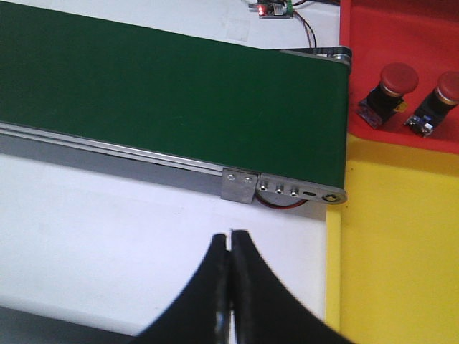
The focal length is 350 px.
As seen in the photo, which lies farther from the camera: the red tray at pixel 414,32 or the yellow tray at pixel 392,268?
Of the red tray at pixel 414,32 and the yellow tray at pixel 392,268, the camera is farther from the red tray.
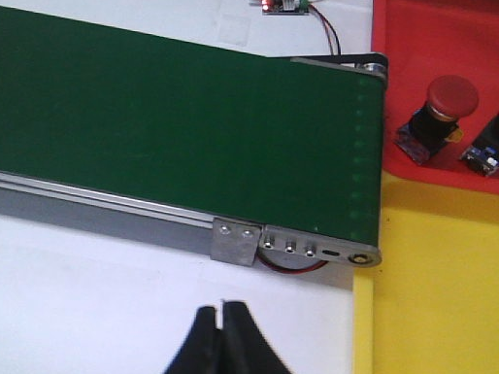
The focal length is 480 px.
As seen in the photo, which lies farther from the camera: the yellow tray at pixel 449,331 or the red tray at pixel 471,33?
Of the yellow tray at pixel 449,331 and the red tray at pixel 471,33, the camera is farther from the red tray.
